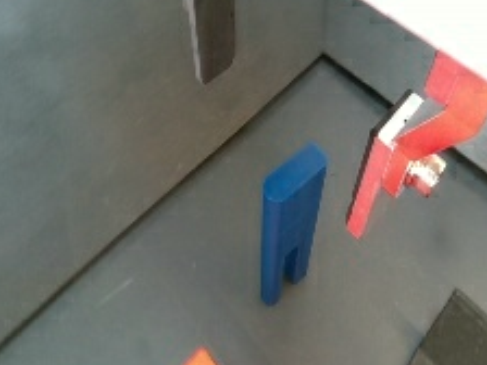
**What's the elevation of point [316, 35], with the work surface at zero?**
Roughly 2.2 cm.

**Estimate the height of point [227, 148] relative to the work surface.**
Roughly 0.0 cm.

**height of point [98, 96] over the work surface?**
Roughly 6.6 cm.

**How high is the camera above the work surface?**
Roughly 24.3 cm.

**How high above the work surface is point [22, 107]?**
Roughly 8.0 cm.

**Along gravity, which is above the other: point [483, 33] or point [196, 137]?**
Point [483, 33].

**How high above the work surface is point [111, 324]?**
Roughly 0.0 cm.

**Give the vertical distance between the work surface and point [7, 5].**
Roughly 11.6 cm.

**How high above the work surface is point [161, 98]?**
Roughly 4.8 cm.

